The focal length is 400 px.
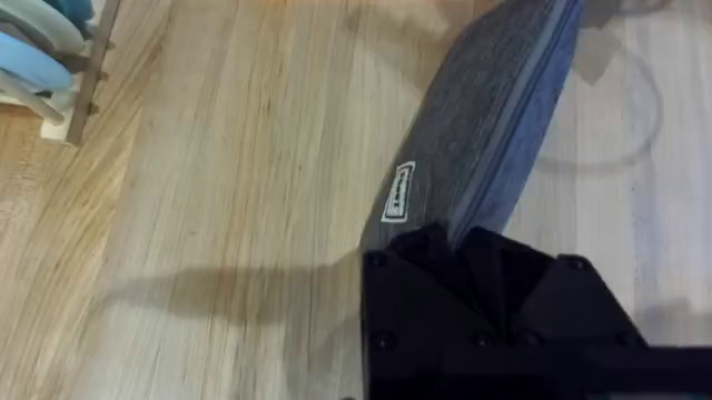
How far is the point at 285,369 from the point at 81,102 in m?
0.216

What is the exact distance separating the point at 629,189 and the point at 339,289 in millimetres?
238

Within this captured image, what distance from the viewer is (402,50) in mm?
313

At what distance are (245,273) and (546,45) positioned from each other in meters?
0.224

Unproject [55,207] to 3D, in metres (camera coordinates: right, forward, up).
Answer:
(-0.187, 0.254, -0.002)

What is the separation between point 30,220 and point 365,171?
0.704 feet

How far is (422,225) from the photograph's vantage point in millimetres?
220

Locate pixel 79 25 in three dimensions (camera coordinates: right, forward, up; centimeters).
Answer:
(-16.7, 24.7, 11.0)

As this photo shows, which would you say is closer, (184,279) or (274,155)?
(184,279)

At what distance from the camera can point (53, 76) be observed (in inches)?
8.54

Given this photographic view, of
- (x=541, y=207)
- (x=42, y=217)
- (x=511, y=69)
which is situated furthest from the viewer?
(x=541, y=207)

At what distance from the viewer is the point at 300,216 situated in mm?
275

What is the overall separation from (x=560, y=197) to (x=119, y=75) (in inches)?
12.92

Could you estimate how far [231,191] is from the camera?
0.892 feet

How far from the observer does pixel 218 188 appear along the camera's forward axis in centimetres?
27.1

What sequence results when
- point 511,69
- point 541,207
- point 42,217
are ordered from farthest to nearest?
1. point 541,207
2. point 42,217
3. point 511,69

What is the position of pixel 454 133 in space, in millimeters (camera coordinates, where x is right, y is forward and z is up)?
(57, 229, 40)

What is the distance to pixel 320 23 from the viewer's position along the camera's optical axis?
309mm

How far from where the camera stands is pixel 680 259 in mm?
307

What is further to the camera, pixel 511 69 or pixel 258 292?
pixel 258 292

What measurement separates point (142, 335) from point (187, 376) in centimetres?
3.7

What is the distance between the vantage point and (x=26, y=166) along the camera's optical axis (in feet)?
0.844

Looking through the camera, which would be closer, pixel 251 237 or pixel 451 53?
pixel 251 237
